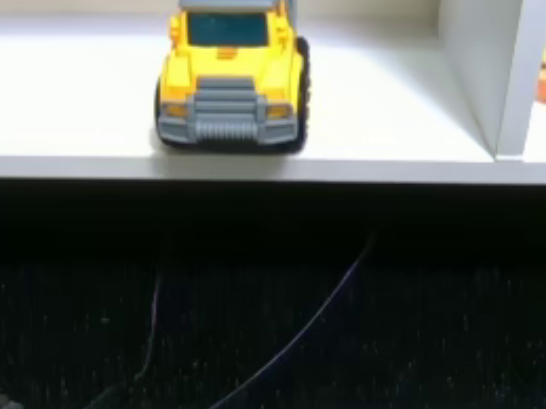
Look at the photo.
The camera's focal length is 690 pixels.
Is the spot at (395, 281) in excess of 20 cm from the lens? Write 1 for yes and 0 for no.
1
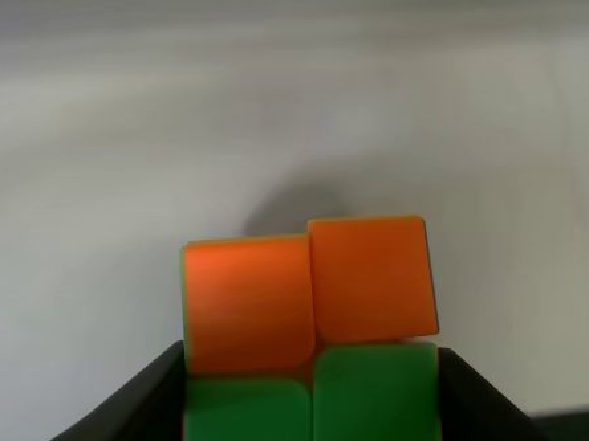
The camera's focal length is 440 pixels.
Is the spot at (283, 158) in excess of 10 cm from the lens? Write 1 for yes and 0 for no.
1
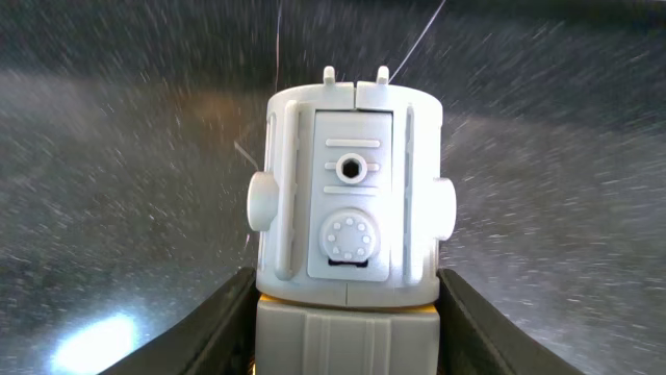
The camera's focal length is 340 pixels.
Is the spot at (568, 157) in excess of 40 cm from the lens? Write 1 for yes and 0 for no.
0
